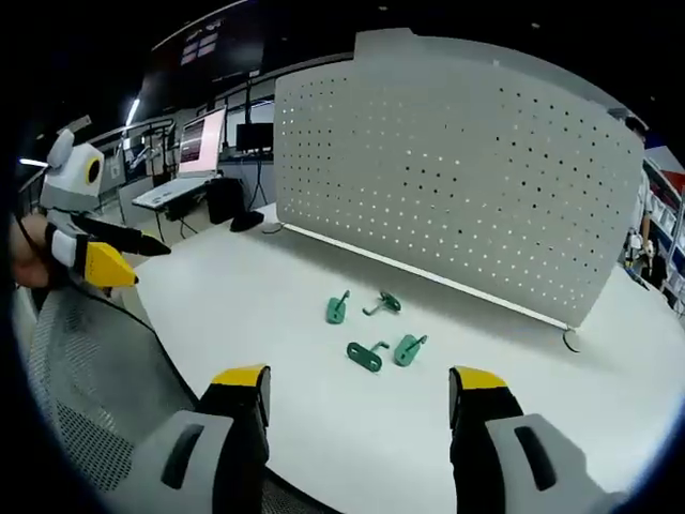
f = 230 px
Input: Distance from camera: which is greater, point (437, 379) or point (437, 226)?
Output: point (437, 226)
Input: Could you work out the distance between point (437, 226) and point (528, 203)? No need to be exact.
Output: 15 cm
Input: Report the depth value at point (319, 455). No need to be exact.
Output: 14 cm
Input: Measure the straight-line distance from point (437, 379) to point (347, 288). No need to be exact.
Output: 19 cm
Input: Answer this for the image: point (356, 72) closer to the camera than point (515, 101)? Write 1 for yes and 0 for no.
Output: 0
